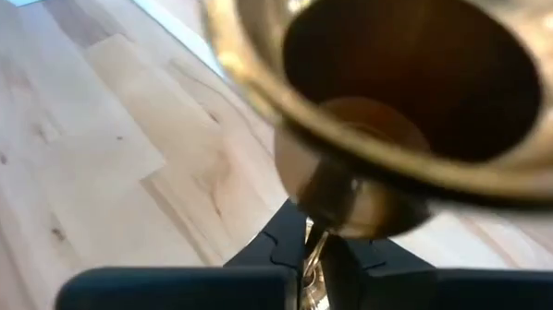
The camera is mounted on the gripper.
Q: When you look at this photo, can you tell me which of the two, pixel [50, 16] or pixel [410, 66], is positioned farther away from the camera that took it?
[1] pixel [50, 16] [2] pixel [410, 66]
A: 1
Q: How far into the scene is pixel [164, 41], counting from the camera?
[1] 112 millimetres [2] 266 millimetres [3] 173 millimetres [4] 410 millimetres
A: 2
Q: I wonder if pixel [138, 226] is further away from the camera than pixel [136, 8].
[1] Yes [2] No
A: 2
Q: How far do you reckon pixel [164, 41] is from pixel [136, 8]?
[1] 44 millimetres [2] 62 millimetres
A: 2
